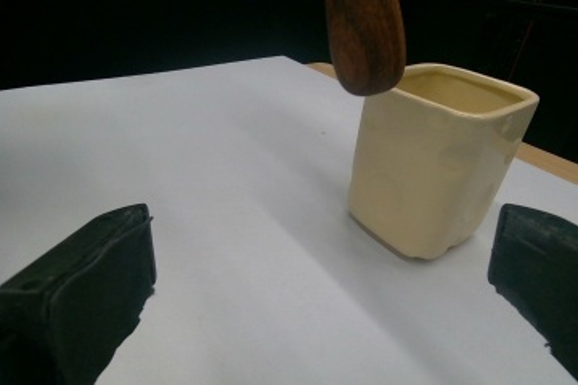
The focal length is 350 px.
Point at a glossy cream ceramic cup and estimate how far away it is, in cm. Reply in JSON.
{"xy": [443, 125], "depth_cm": 18.1}
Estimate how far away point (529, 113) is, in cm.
20.0
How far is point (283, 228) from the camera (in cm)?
26.3
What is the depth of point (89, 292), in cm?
6.1
